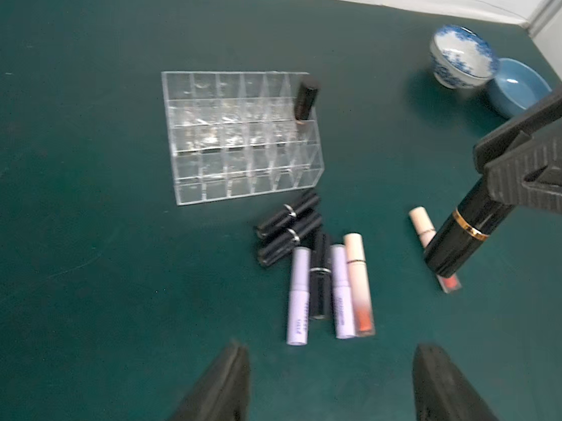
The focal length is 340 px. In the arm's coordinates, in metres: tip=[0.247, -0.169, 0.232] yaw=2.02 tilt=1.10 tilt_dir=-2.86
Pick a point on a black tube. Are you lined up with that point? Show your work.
Black tube: at (481, 213)
Going straight down, the gripper lands at: (248, 400)
Gap right in the picture: about 0.075 m
Gap up in the picture: about 0.061 m
Picture right, in the arm's axes = (cos(yaw), sin(yaw)) = (cos(2.02), sin(2.02)) = (-0.434, 0.901)
Picture up, in the arm's axes = (-sin(yaw), cos(yaw)) = (-0.901, -0.434)
Move = gap right * picture right + gap up * picture up = 0.075 * (-0.434, 0.901) + 0.061 * (-0.901, -0.434) = (-0.088, 0.041) m
New position = tip + move = (0.247, -0.169) + (-0.088, 0.041) = (0.159, -0.128) m
Distance to move = sqrt((-0.088)^2 + 0.041^2) = 0.097 m
Lined up (within 0.02 m)? 0.097 >= 0.02, so no
